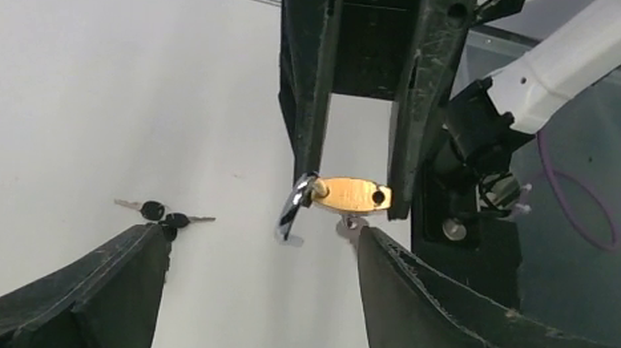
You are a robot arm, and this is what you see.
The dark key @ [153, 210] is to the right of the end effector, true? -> no
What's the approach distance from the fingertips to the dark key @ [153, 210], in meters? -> 0.238 meters
